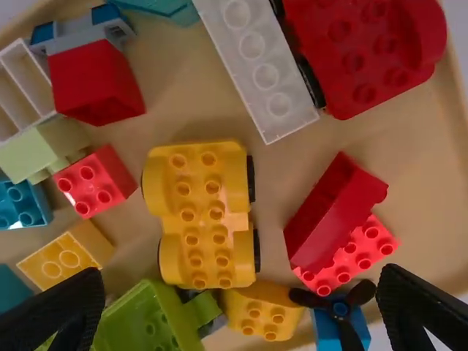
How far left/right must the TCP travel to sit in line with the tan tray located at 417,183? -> 0.108 metres to the right
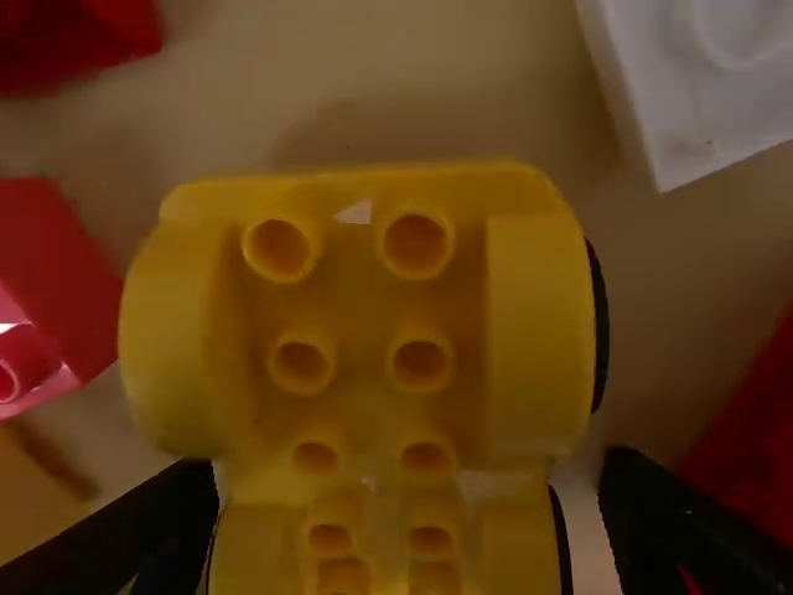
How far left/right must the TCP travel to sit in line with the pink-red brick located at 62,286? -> 0.057 metres to the left
